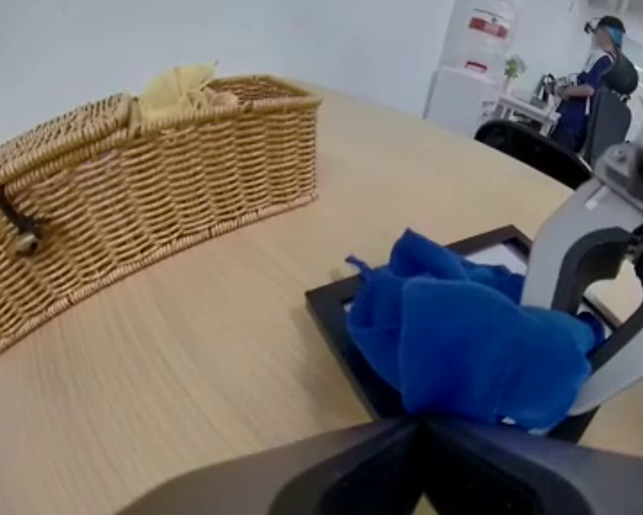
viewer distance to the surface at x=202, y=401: 12.2 cm
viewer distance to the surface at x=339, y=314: 14.2 cm
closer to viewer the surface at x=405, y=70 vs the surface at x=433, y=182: the surface at x=433, y=182
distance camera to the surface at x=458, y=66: 110.1 cm
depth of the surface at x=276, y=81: 24.9 cm
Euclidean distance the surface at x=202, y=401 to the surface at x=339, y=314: 8.1 cm
